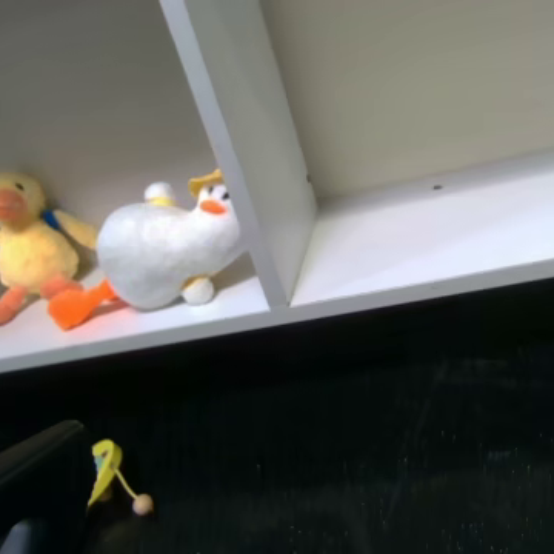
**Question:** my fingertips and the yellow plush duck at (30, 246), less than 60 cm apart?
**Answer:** yes

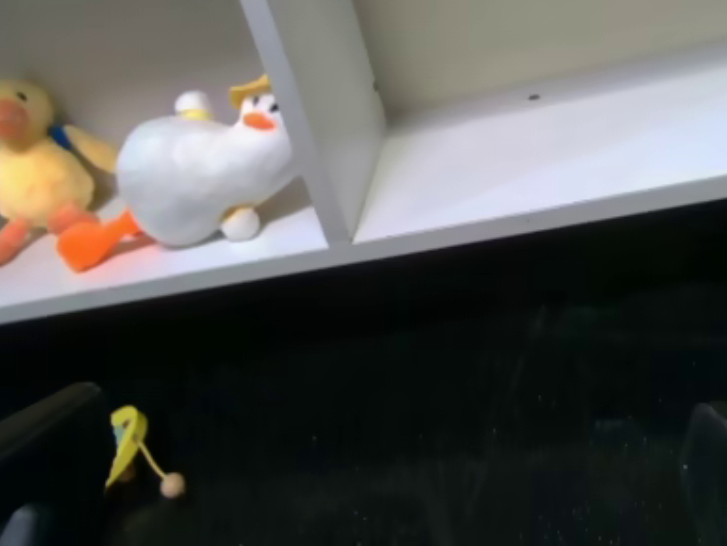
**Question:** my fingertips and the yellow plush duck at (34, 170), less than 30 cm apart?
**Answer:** no

